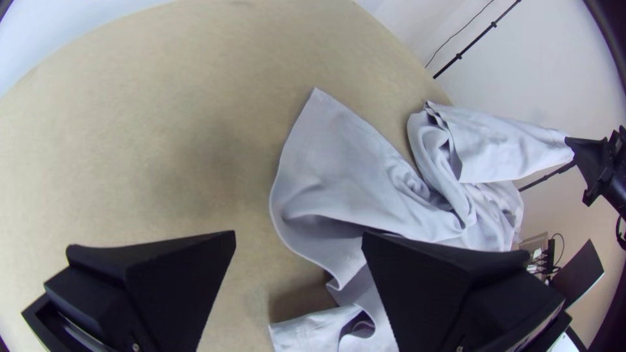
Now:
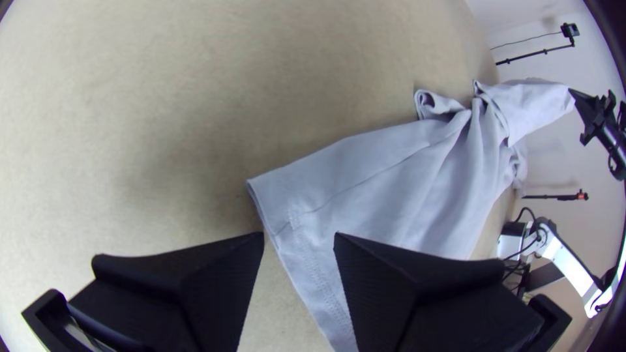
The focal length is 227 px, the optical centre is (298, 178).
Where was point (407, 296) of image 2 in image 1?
on the gripper
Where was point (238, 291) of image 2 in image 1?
on the gripper
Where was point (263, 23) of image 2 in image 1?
out of view
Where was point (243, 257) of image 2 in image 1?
on the gripper
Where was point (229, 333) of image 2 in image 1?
on the gripper
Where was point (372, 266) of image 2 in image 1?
on the gripper
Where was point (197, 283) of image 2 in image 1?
on the gripper
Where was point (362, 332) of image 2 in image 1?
on the gripper
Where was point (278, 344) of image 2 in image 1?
out of view
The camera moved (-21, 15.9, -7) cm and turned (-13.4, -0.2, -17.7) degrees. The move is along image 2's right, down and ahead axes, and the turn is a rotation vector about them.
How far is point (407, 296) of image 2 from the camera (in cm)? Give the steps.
In image 1: it moves with the camera, so can't triangulate
Depth ~ 4.2 cm
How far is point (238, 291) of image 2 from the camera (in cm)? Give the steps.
In image 1: it moves with the camera, so can't triangulate
Depth ~ 7.3 cm
